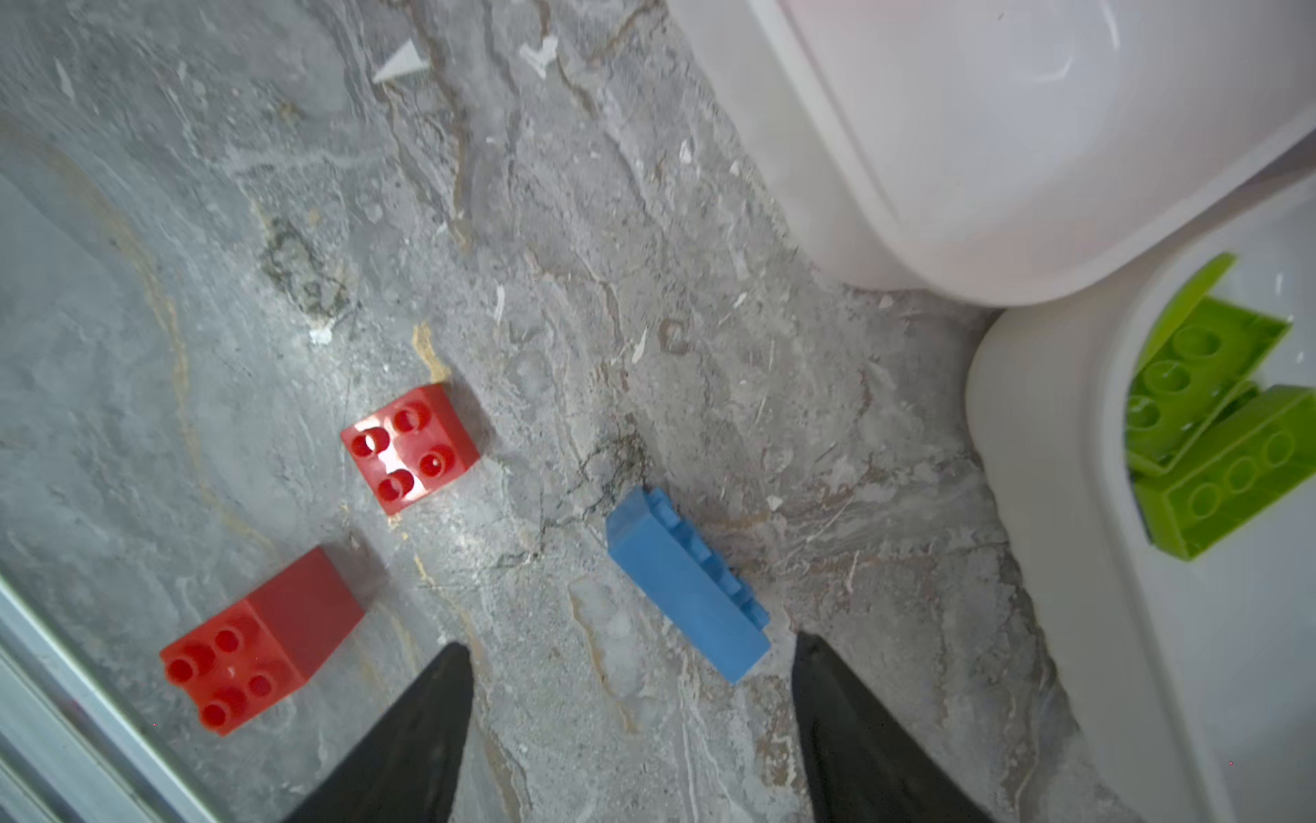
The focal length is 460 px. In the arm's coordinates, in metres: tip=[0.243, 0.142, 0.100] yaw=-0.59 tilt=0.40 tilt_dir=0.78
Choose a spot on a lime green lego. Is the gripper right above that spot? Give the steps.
Lime green lego: at (1176, 378)
Where the gripper would land: (621, 549)
Offset right in the image ≈ 0.200 m
Offset up in the image ≈ 0.057 m
Image right, in the arm's axes = (cos(yaw), sin(yaw)) = (cos(-0.59), sin(-0.59)) = (0.831, -0.556)
Image up, in the arm's axes = (-sin(yaw), cos(yaw)) = (0.556, 0.831)
Move = offset right × image right + offset up × image up = 0.200 × (0.831, -0.556) + 0.057 × (0.556, 0.831) = (0.198, -0.064) m
New position = tip + move = (0.243, 0.142) + (0.198, -0.064) = (0.441, 0.078) m
Distance to move = √(0.198² + (-0.064)²) = 0.208 m
Lined up (within 0.02 m)? 0.208 ≥ 0.02, so no
